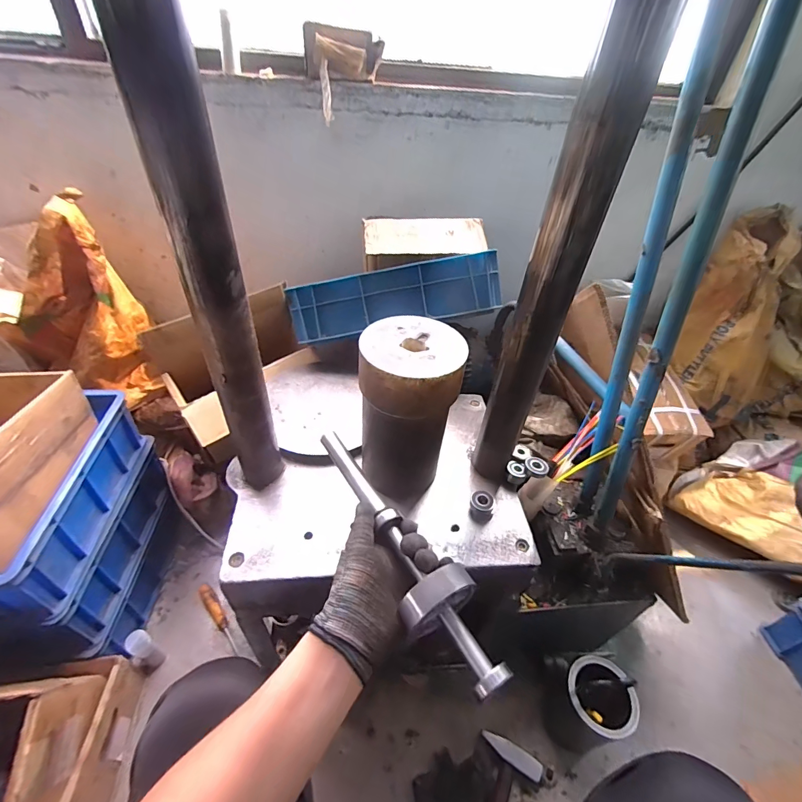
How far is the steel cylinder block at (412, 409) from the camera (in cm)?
60.3
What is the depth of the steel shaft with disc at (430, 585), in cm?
43.9
